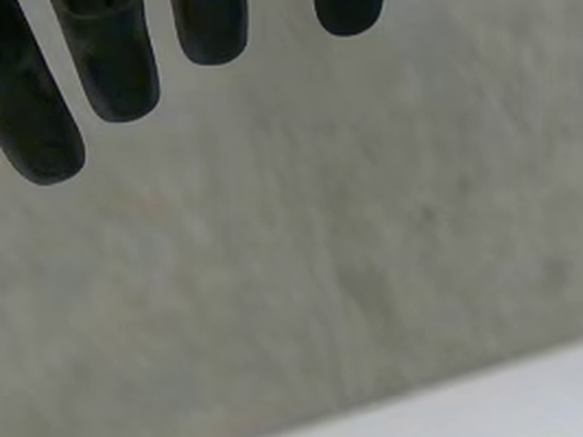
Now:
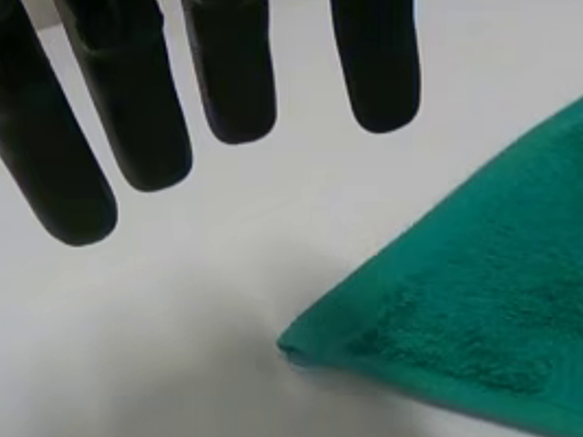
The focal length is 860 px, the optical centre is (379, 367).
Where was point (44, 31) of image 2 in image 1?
out of view
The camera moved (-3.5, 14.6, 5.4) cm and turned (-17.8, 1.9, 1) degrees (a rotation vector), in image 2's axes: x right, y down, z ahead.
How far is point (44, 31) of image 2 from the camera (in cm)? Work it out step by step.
In image 1: out of view, so can't triangulate
Depth by eye ≈ 60.6 cm
